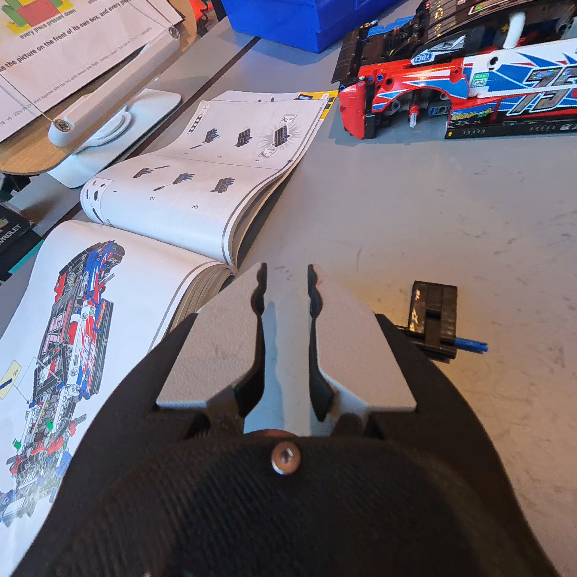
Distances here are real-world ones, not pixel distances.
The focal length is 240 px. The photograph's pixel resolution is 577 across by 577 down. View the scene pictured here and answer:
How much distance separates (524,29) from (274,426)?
0.340m

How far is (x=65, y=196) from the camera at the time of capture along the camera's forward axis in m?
0.339

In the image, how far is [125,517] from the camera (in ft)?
0.138

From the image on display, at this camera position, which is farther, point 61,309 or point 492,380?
point 61,309

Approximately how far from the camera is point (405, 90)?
19.9 centimetres

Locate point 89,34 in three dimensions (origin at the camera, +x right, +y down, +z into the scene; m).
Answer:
(-0.221, -0.283, 0.269)

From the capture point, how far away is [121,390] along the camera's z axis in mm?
66

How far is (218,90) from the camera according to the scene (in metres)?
0.374

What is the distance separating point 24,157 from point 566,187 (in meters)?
0.476

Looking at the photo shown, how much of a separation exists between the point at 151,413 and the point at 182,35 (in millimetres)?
477

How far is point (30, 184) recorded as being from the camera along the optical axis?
0.382m

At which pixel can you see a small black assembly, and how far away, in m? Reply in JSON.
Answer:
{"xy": [434, 312], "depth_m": 0.149}

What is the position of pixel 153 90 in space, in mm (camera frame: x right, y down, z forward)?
(-239, -349, 427)

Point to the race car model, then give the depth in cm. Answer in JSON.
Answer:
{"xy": [468, 87], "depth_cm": 18.7}

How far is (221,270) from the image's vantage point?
7.33 inches

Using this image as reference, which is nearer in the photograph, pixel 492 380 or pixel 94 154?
pixel 492 380

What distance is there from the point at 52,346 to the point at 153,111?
0.382 metres

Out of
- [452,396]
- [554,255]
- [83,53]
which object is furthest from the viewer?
[83,53]

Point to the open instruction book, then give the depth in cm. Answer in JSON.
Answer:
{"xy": [199, 175], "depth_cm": 23.7}

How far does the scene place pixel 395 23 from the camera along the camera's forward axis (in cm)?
23.8
